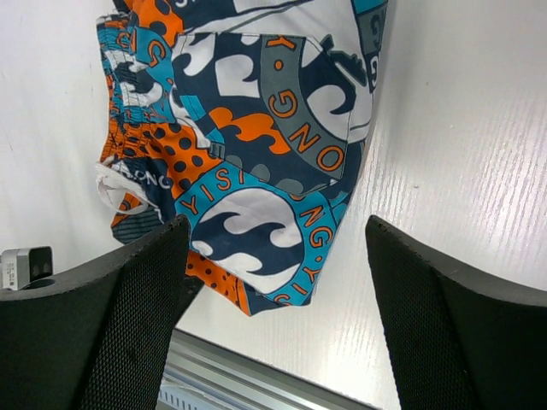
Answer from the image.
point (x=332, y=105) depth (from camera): 9.1in
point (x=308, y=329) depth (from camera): 14.4in
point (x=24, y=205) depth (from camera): 21.0in
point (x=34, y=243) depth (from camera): 21.5in
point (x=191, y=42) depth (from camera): 9.7in
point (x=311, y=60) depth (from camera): 8.6in
